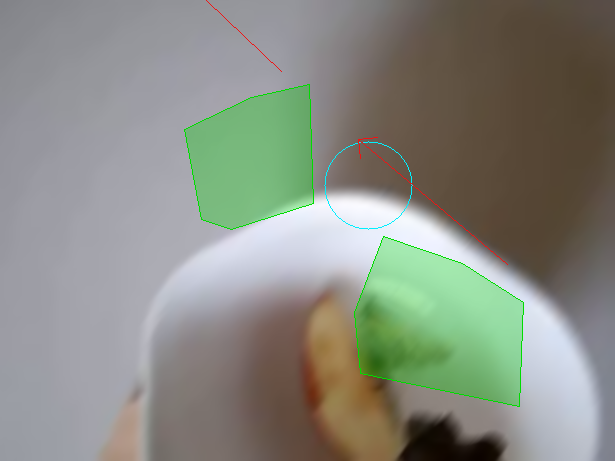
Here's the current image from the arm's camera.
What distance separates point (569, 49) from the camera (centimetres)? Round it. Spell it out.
Seventeen centimetres.
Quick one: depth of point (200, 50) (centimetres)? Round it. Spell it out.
Twenty-one centimetres.
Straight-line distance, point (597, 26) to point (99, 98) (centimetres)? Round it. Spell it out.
Twenty-three centimetres.
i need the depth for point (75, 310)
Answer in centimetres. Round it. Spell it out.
Twenty-four centimetres.
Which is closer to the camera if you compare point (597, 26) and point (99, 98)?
Point (597, 26).
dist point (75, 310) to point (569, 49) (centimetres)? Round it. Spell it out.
Twenty-seven centimetres.
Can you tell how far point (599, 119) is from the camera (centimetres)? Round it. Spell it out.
Seventeen centimetres.
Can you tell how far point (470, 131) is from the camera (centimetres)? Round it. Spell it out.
Eighteen centimetres.
